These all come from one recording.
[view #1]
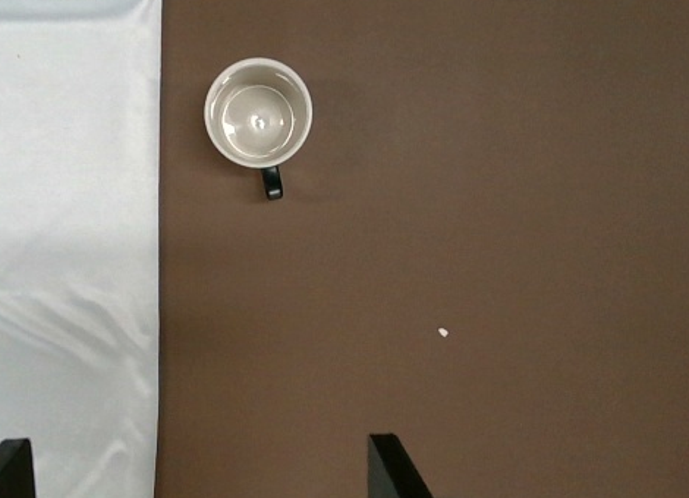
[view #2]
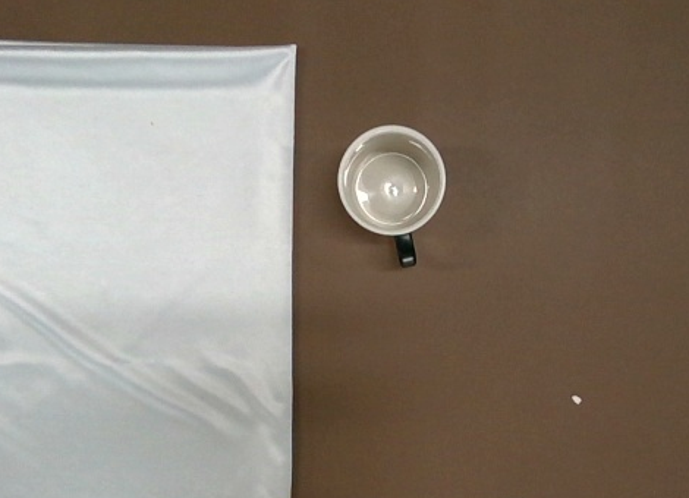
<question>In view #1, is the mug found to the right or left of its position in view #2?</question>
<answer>Left.</answer>
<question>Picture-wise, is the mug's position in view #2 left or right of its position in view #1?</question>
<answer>Right.</answer>
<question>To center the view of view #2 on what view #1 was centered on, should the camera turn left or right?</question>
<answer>Right.</answer>
